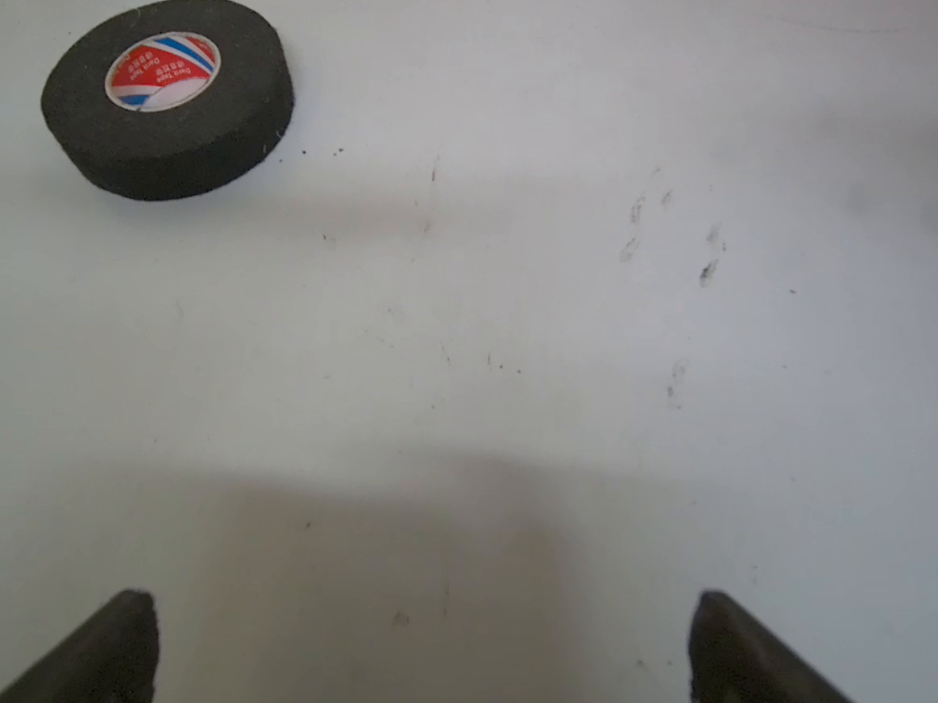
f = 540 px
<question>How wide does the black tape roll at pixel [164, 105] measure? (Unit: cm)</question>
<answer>8.5 centimetres or so.</answer>
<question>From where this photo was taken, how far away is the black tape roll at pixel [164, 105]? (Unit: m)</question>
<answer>Around 0.194 metres.</answer>
